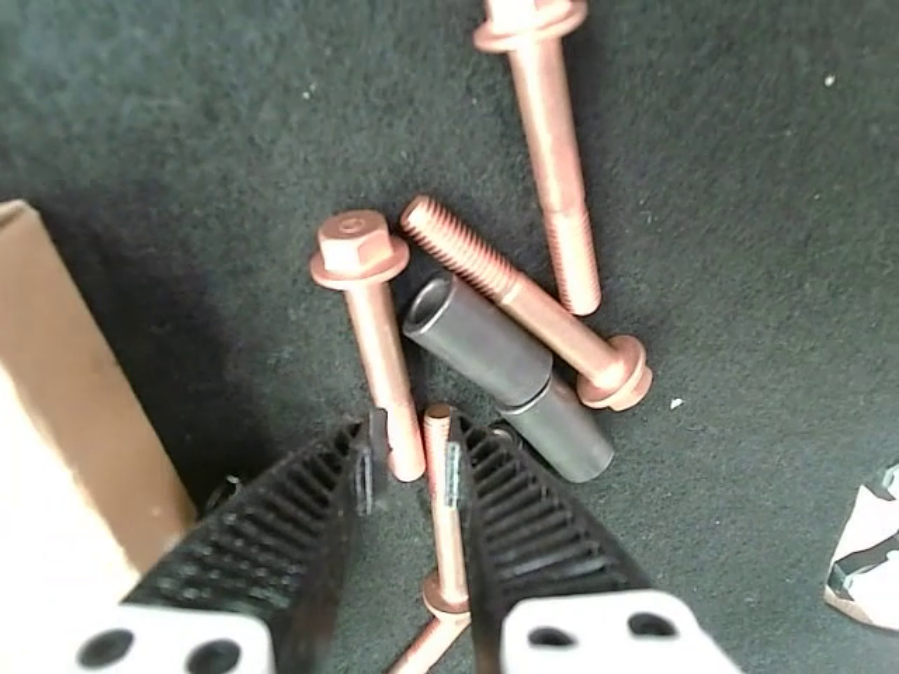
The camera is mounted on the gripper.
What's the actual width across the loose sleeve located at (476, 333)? Roughly 0.8 in.
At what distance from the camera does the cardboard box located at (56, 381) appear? Roughly 5.5 in.
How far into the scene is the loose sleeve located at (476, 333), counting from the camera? Roughly 6.4 in.
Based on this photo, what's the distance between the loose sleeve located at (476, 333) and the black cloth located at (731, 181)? Roughly 3.0 in.
